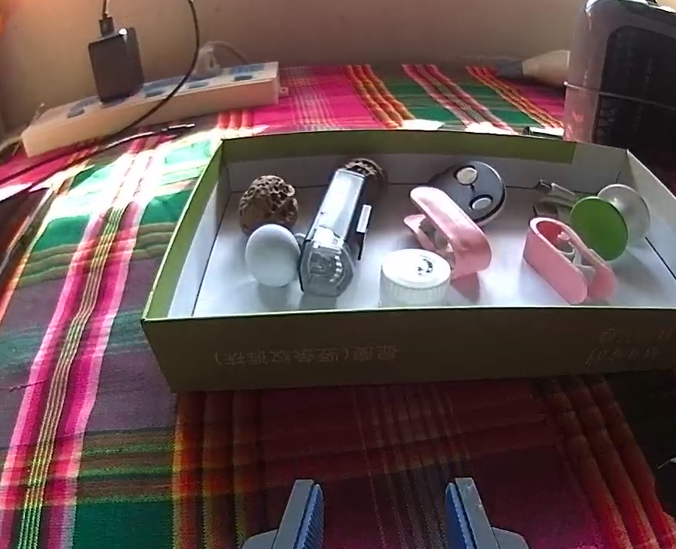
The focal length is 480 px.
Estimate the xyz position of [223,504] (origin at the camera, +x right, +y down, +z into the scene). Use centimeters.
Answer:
(-3.6, 6.7, 13.0)

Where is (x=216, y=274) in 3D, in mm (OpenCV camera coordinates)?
(-55, -1, 213)

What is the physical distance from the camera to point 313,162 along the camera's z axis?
0.861 feet

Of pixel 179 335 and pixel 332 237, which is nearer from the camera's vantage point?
pixel 179 335

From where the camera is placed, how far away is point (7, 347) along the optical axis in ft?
0.625

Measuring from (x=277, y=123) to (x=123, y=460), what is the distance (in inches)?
11.30

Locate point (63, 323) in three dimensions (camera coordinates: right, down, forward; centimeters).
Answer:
(-13.0, 1.7, 20.1)

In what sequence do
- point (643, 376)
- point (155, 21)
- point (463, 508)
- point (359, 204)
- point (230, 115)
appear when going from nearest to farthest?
point (463, 508) < point (643, 376) < point (359, 204) < point (230, 115) < point (155, 21)

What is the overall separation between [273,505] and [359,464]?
0.030 metres

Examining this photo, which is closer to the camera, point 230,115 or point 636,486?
point 636,486

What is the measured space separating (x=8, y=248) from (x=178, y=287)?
15.2 cm

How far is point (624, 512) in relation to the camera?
0.389 ft

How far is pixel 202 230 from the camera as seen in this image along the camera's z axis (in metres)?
0.217

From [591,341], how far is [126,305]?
0.193 metres

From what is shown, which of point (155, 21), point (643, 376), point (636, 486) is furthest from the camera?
point (155, 21)

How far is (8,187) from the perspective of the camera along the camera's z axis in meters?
0.335

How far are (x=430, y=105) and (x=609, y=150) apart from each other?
0.187 m

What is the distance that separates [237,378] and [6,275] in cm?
18.2

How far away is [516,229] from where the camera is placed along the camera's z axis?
23.7 cm

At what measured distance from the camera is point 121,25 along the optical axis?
0.482m

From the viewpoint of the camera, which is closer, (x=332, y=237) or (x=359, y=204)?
(x=332, y=237)

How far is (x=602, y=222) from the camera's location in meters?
0.207

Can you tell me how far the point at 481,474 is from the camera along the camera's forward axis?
5.29 inches
